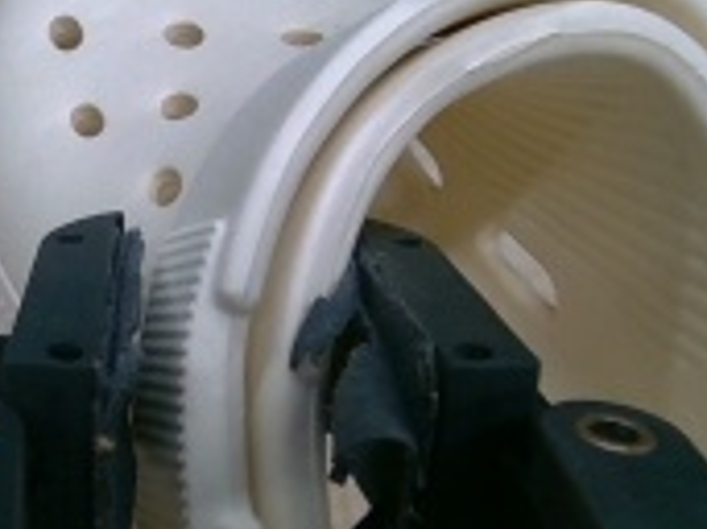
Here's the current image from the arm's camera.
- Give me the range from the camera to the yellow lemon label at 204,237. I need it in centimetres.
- I'd need a view that shows the yellow lemon label, and this one doesn't.
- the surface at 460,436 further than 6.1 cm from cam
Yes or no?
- yes
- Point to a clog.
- 150,43
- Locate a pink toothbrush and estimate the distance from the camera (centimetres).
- There isn't a pink toothbrush in this view.
